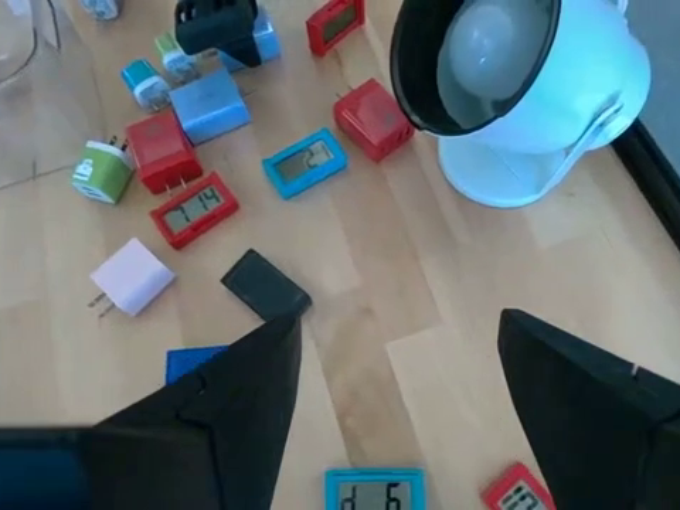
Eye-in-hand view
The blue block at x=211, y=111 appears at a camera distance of 38.9cm.
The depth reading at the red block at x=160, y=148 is 37.6cm.
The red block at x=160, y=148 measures 4.6cm across.
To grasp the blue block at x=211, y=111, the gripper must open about 5.5cm.
